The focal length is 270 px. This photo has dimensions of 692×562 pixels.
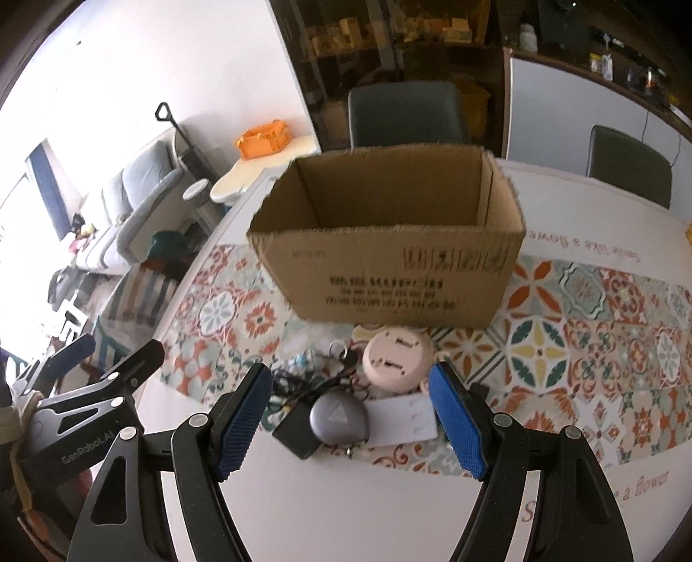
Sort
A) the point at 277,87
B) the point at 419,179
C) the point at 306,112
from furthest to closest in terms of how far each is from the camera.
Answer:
the point at 277,87
the point at 306,112
the point at 419,179

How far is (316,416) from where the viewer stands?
22.3 cm

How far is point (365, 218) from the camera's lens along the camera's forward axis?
35.5 cm

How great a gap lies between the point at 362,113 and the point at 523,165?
53.9 centimetres

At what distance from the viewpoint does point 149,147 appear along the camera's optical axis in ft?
4.634

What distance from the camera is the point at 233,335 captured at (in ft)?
1.175

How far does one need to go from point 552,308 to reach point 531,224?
162 millimetres

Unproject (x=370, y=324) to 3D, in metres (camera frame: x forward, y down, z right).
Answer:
(0.321, 0.032, 0.025)

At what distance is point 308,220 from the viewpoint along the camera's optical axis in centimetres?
34.4

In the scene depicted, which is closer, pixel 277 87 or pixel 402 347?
pixel 402 347

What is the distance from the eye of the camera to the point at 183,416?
0.299 meters

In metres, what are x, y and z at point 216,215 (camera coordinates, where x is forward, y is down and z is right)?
(1.451, -0.507, -0.828)

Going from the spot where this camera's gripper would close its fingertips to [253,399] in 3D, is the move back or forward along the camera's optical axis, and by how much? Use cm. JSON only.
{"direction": "back", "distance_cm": 3.8}

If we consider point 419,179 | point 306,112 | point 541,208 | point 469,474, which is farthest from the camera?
point 306,112

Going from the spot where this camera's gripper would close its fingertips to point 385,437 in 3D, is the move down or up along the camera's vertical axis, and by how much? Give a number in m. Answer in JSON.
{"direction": "down", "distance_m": 0.097}

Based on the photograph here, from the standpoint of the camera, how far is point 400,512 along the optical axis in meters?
0.195

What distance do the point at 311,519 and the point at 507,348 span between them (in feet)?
0.938

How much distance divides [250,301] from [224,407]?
327 millimetres

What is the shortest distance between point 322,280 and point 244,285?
21.6 centimetres

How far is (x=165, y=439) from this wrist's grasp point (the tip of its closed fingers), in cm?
9.1

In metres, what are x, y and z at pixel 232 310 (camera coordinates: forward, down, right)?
(0.386, 0.020, -0.183)

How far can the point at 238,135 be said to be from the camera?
1460 millimetres

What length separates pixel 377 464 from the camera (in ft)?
0.753

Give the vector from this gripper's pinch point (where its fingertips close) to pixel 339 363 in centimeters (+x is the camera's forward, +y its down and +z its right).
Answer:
(17.3, 3.9, -1.3)

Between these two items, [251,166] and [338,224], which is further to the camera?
[251,166]

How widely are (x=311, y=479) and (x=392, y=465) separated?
8.7 centimetres

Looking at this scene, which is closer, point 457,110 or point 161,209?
point 457,110
